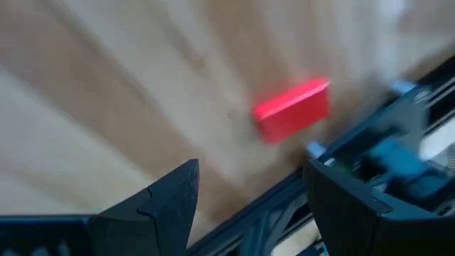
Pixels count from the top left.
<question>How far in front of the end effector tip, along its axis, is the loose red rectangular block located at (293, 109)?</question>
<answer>3.1 in</answer>
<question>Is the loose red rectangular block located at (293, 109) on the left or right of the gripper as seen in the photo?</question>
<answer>Right</answer>
